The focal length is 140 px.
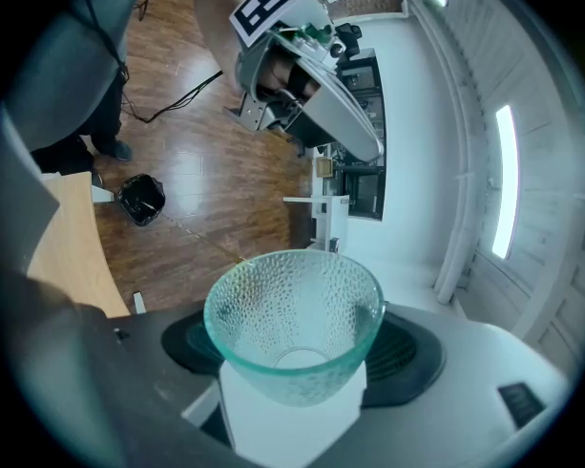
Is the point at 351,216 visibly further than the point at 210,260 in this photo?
Yes

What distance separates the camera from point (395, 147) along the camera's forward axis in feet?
5.982

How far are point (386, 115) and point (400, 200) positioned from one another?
1.502 meters

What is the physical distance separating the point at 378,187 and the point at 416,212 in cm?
84.0

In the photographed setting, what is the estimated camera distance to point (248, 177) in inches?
59.10

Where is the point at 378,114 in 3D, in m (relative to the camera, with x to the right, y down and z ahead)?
(1.565, -2.162, 1.885)

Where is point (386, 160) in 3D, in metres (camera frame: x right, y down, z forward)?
(1.577, -1.214, 1.994)

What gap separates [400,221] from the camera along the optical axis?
205.8 cm

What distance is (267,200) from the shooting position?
1805 mm

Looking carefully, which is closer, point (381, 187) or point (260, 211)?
point (260, 211)

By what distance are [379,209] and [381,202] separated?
0.163m

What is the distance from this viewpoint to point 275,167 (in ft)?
5.998

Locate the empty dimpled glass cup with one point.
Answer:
(294, 321)

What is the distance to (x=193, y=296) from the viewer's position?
1.117 meters

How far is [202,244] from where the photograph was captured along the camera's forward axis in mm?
1175

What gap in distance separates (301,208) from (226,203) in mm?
1459

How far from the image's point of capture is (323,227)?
2913 mm

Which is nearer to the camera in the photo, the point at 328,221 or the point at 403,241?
the point at 328,221
